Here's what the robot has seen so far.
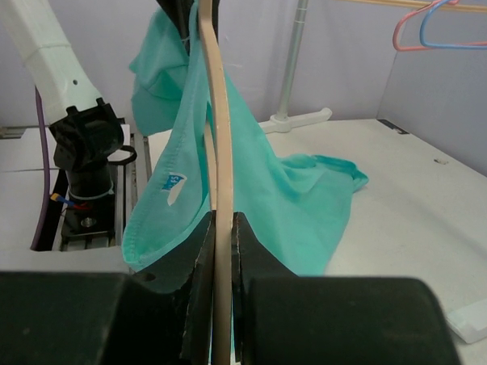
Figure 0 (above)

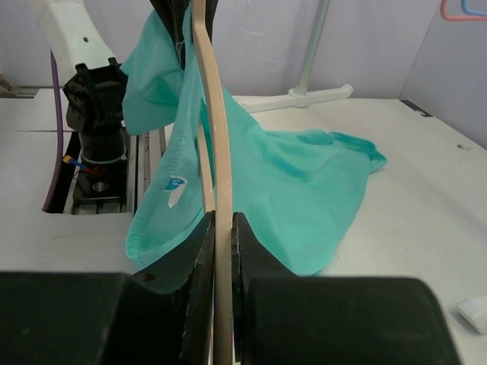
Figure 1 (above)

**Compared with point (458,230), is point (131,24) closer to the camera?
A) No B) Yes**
A) No

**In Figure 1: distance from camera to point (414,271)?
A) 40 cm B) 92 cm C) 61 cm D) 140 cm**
A) 40 cm

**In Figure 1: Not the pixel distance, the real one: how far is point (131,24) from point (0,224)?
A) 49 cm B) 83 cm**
A) 49 cm

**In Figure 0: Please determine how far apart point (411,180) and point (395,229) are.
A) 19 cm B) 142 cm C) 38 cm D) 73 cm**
A) 19 cm

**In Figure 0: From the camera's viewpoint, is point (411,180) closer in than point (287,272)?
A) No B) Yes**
A) No

